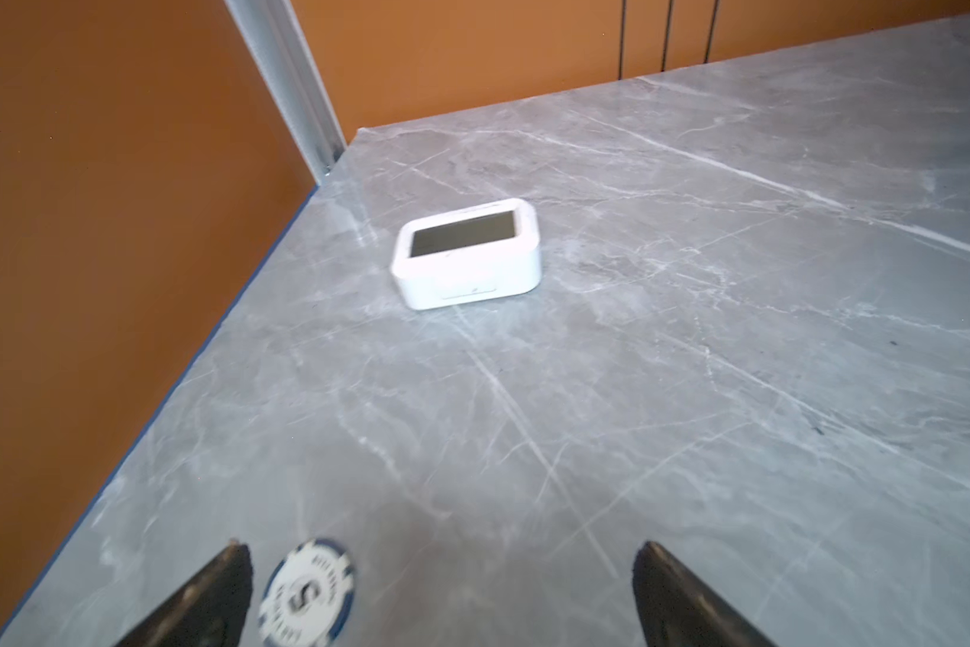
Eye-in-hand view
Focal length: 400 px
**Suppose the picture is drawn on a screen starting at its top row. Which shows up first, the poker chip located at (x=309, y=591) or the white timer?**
The white timer.

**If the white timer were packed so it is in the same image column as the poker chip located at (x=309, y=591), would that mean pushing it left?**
Yes.

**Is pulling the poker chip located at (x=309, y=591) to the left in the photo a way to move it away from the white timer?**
Yes.

